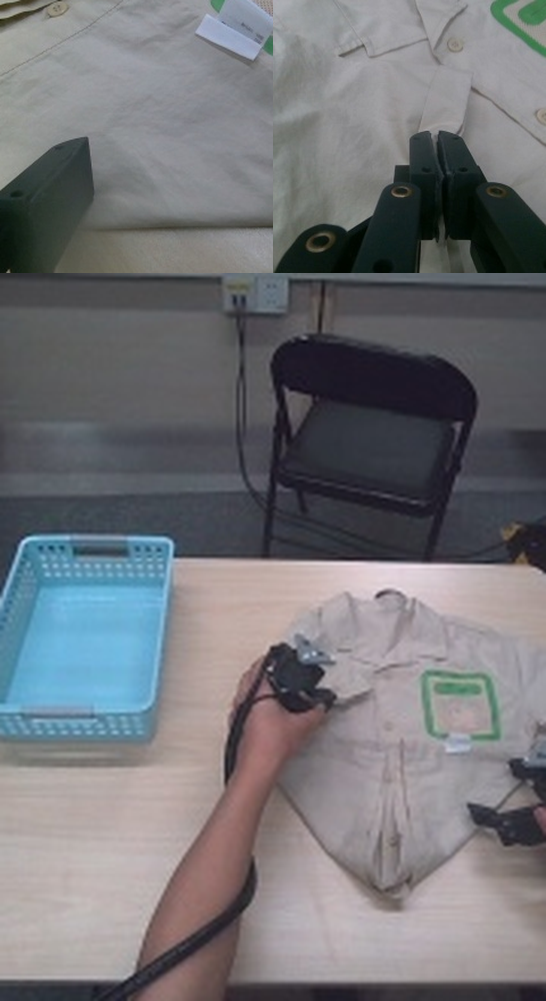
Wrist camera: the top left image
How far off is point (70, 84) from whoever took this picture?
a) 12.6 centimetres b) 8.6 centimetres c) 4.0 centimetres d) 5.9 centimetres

a)

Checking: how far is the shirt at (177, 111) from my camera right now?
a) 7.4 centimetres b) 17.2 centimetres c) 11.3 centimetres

c)

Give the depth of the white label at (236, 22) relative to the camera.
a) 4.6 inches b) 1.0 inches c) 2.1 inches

a)

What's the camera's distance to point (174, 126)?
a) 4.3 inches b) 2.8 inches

a)

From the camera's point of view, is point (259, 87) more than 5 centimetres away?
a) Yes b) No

a)

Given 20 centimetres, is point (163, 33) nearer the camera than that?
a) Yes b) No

a)

